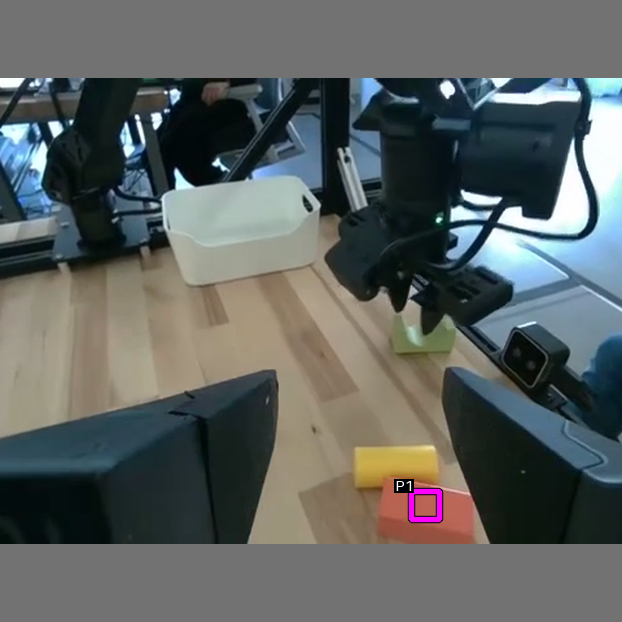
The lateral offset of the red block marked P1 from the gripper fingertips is 5.8 cm right.
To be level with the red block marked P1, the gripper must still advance 12.3 cm.
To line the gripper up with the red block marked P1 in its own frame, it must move 15.9 cm down.
